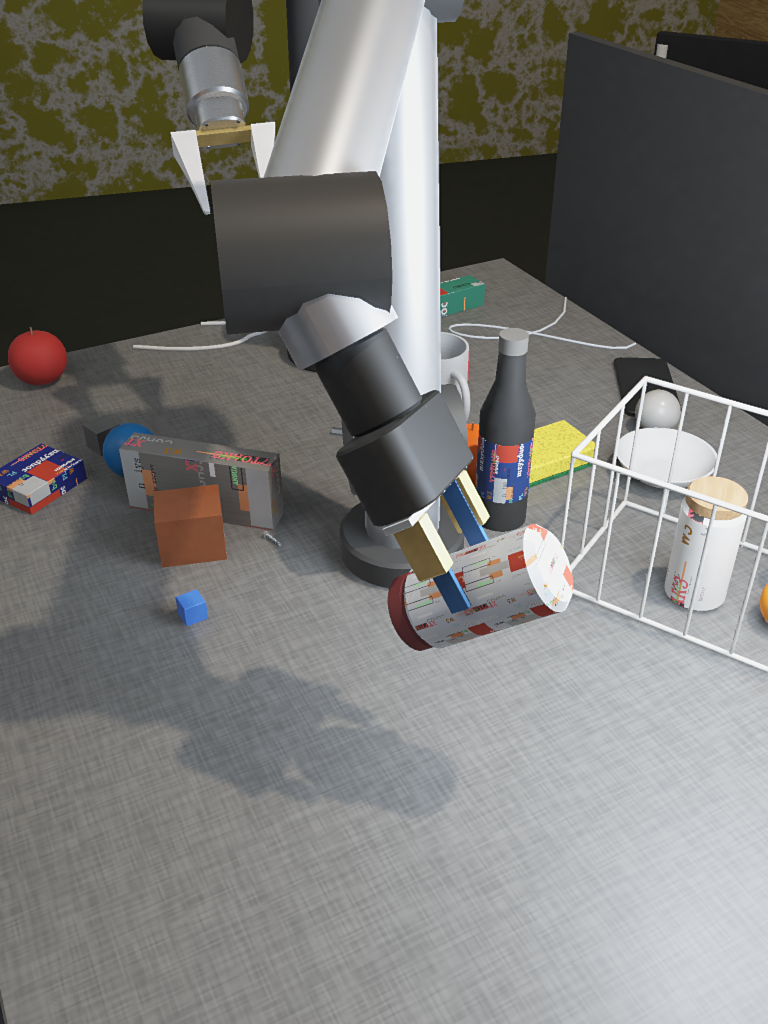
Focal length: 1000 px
**between the point at column 234, row 809 and the cube at column 98, row 432 which is further from camera
Format: JSON**
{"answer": "cube at column 98, row 432"}

**Checking: how far is the box at column 205, row 466 from my camera right now (mm)? Format: JSON**
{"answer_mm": 1111}

**Compute the norm of the vector from the box at column 205, row 466 to the point at column 234, row 809. Report lengths in mm. Format: JSON**
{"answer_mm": 412}

**Which of the point at column 187, row 0 and the point at column 662, row 421 is at the greater distance from the camera? Format: JSON**
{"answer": "point at column 662, row 421"}

**So how far away from us is the point at column 518, row 514 in this picture (mm)? Format: JSON**
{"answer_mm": 1130}

